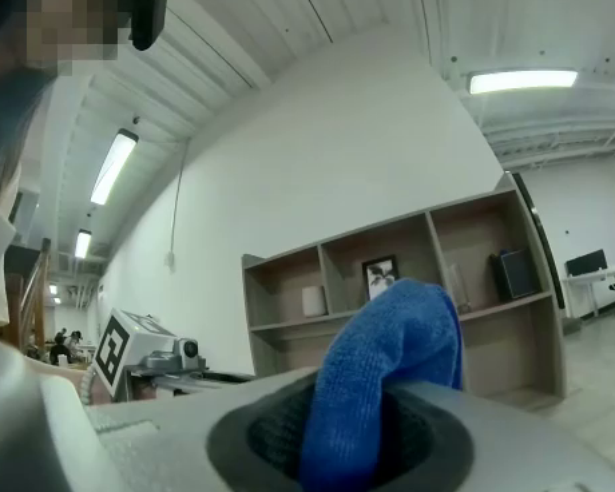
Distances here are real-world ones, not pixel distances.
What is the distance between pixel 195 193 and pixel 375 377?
67.27 inches

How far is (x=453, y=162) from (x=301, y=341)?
0.860m

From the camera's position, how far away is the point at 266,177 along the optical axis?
1.060 m

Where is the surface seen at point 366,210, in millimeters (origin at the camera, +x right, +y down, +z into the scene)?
(215, -134, 718)

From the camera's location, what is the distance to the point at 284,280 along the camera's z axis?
31.01 inches

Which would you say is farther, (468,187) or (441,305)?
(468,187)

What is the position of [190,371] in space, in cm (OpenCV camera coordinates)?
(-12.6, 12.3, 17.6)

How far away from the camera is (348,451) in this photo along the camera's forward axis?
0.178 feet

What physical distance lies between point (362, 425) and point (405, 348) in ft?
0.134

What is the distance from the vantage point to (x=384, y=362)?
7.0cm

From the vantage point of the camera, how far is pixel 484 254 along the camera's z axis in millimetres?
451

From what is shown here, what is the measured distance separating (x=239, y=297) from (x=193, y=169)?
4.249 ft

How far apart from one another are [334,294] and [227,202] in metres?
0.921

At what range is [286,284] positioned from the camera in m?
0.776

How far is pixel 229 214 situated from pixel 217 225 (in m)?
0.114

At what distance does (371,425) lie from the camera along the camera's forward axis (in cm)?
5.9

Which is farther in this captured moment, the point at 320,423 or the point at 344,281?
the point at 344,281

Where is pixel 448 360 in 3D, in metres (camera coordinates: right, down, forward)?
(0.075, 0.062, 0.081)

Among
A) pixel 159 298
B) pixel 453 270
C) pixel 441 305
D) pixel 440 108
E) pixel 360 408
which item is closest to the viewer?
pixel 360 408

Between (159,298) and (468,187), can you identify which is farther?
(159,298)

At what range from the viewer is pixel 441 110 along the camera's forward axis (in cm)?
65.8

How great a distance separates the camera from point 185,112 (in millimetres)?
1680

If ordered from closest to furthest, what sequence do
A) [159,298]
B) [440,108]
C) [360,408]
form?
[360,408]
[440,108]
[159,298]
